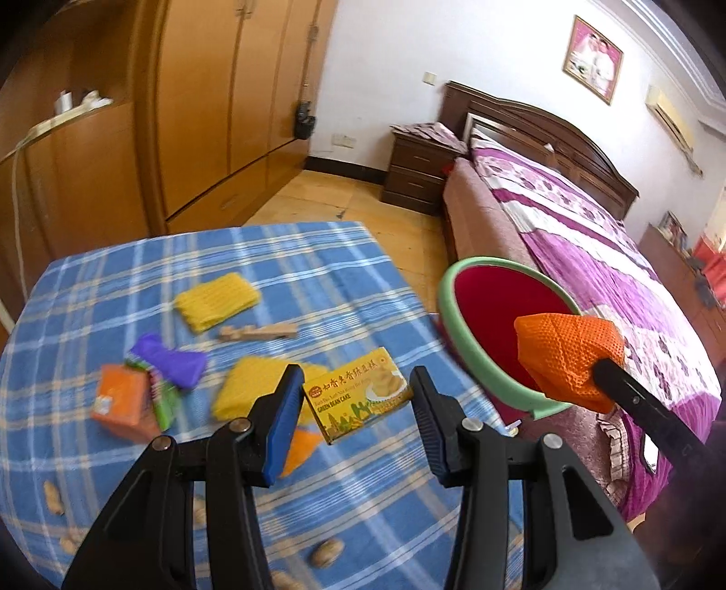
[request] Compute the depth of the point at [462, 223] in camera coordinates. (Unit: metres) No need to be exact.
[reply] 1.26
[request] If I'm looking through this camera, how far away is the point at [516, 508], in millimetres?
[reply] 166
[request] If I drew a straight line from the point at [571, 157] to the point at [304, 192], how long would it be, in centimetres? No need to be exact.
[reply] 215
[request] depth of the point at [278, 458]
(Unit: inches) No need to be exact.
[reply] 3
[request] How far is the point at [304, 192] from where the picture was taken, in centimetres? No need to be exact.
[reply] 177
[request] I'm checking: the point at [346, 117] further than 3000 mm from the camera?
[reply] No
